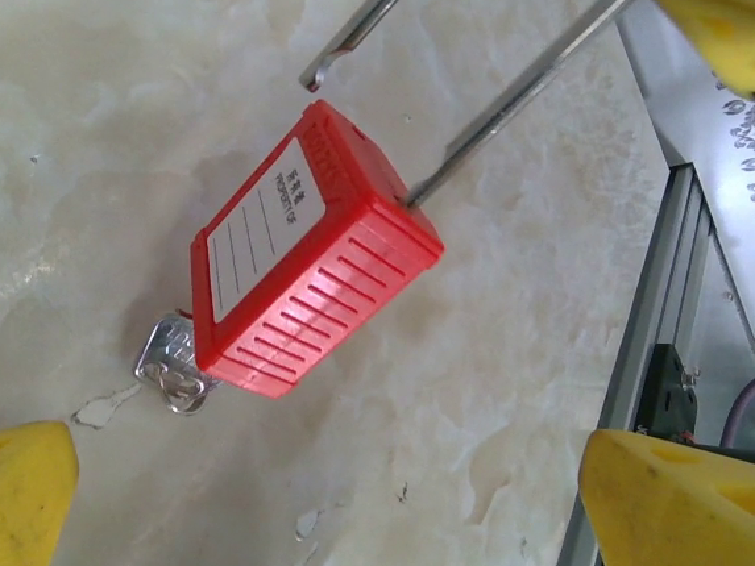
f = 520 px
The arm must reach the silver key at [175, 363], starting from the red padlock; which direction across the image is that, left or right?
left
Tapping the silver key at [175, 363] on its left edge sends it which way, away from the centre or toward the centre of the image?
toward the centre
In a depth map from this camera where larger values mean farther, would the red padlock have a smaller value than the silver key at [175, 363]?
yes
